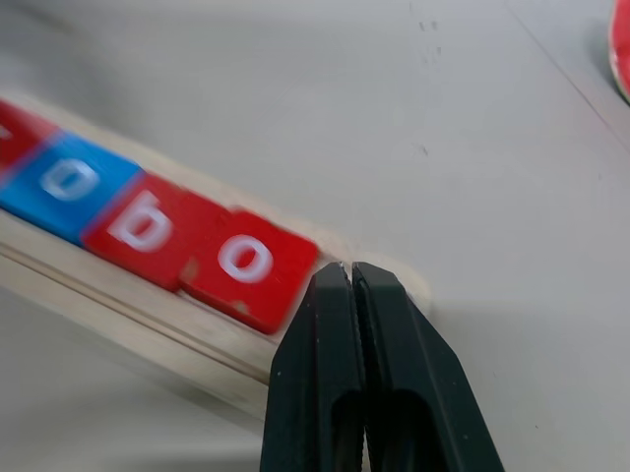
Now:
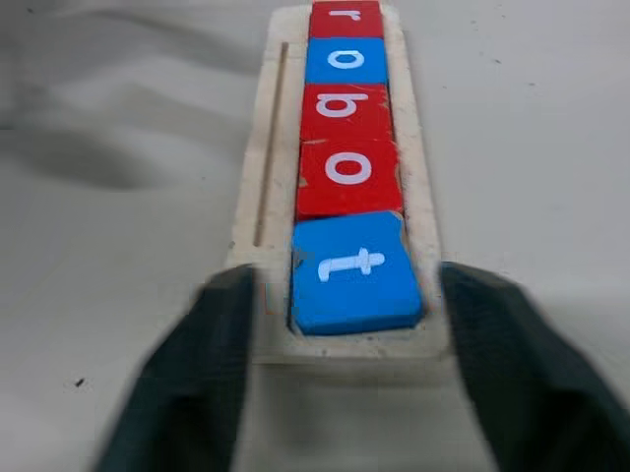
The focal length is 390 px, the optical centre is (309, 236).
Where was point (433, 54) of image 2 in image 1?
[361, 138]
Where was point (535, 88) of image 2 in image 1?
[453, 195]
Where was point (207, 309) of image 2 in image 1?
on the gripper
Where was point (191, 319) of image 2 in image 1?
on the gripper
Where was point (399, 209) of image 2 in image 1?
moved
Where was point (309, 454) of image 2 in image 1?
out of view
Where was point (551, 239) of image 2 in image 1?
hidden
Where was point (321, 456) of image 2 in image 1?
out of view
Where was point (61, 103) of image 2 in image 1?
out of view
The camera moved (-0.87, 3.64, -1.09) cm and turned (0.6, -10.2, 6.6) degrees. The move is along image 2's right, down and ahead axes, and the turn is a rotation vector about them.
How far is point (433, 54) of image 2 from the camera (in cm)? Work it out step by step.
Same point in image 1: (361, 138)
Lens distortion: small
Without the rotation = (361, 138) rotated by (-0.6, 10.2, -6.6) degrees = (422, 129)
Disparity in y = 129 − 54 = 75 px
Pixels from centre = 129 − 236 = -107 px
Depth = (focal length × move down − pixels from centre × move ahead) / disparity = (390 × 3.64 − (-107) × (-1.09)) / 75 = (1419.6 − 116.63) / 75 = 1302.97 / 75 = 17.4 cm
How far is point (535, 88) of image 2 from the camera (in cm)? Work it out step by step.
Same point in image 1: (453, 195)
Lens distortion: small
Without the rotation = (453, 195) rotated by (-0.6, 10.2, -6.6) degrees = (532, 174)
Disparity in y = 174 − 88 = 86 px
Pixels from centre = 174 − 236 = -62 px
Depth = (focal length × move down − pixels from centre × move ahead) / disparity = (390 × 3.64 − (-62) × (-1.09)) / 86 = (1419.6 − 67.58) / 86 = 1352.02 / 86 = 15.7 cm
